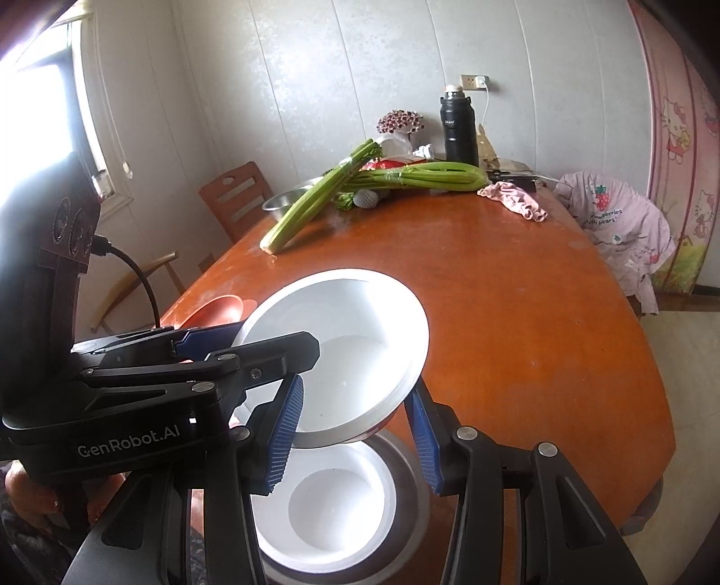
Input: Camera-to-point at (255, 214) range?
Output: 51.5 in
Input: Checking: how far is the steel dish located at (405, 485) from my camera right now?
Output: 6.1 in
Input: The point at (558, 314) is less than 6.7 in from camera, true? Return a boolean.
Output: False
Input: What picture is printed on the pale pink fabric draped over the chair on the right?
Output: It has a red strawberry printed on it, with some writing.
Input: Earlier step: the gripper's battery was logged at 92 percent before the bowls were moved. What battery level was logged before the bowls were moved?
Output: The battery level was logged at 92 percent.
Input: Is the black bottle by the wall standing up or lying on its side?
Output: Standing upright
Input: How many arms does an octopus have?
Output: Eight
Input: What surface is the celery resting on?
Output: It is resting on a reddish-brown wooden table.
